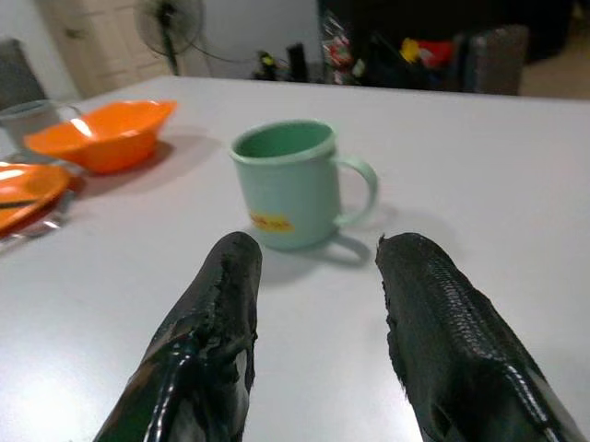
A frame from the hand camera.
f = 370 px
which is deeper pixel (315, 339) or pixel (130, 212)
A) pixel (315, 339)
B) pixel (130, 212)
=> B) pixel (130, 212)
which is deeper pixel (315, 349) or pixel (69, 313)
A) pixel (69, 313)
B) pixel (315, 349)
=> A) pixel (69, 313)
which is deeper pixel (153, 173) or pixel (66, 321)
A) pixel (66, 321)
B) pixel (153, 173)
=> B) pixel (153, 173)
